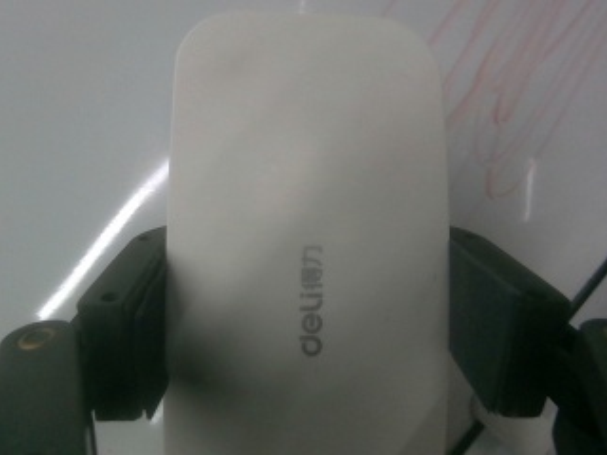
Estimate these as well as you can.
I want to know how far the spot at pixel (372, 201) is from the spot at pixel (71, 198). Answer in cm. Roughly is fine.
11
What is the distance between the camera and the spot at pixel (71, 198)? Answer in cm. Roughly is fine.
14
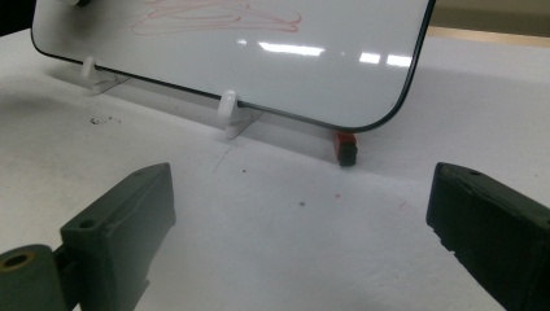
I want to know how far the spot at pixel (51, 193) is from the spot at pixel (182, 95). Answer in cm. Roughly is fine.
13
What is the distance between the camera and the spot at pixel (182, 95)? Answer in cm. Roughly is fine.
27
